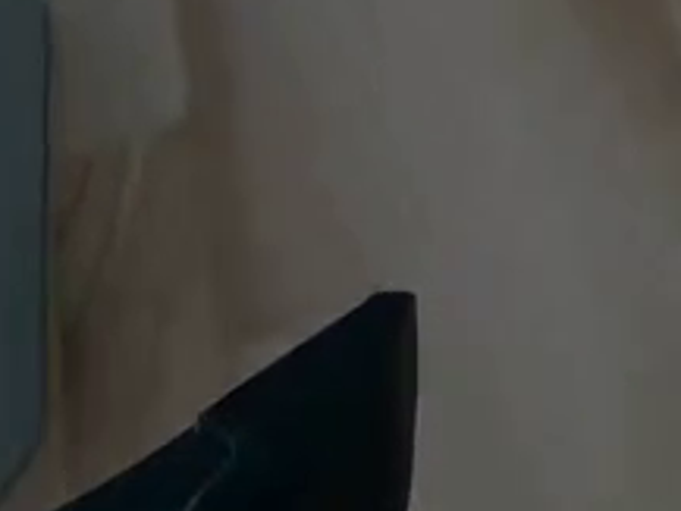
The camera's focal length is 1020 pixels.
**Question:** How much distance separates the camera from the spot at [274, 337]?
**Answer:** approx. 0.274 meters

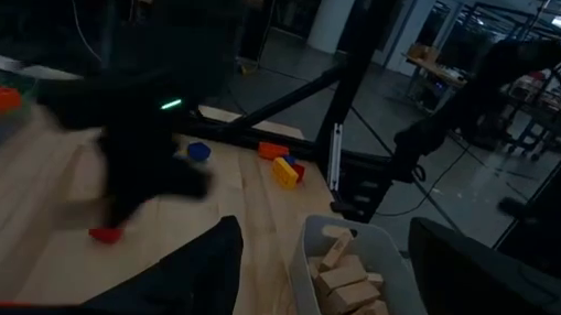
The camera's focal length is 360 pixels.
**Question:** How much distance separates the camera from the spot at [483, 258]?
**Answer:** approx. 0.074 meters

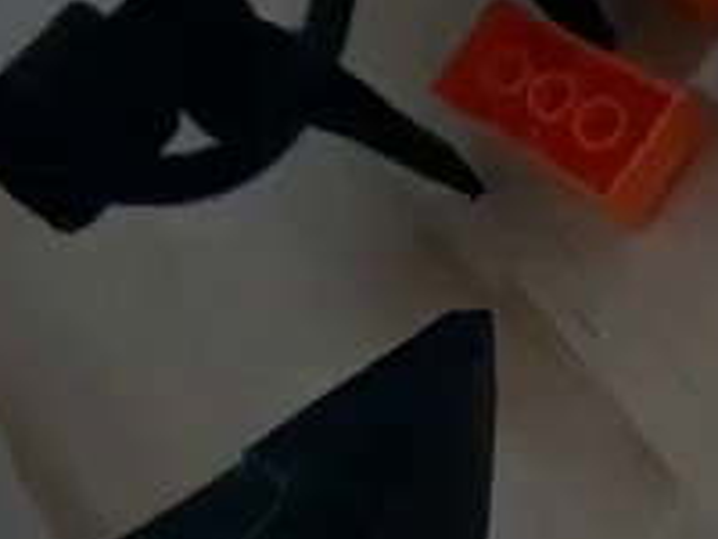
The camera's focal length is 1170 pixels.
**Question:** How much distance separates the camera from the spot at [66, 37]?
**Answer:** approx. 0.253 meters

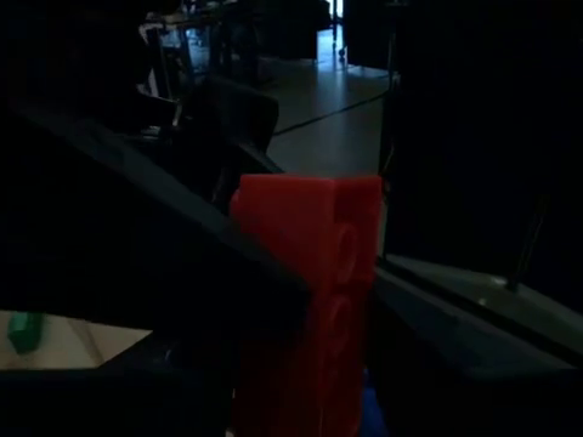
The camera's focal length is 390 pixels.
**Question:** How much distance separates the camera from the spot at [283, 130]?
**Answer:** approx. 3.524 meters

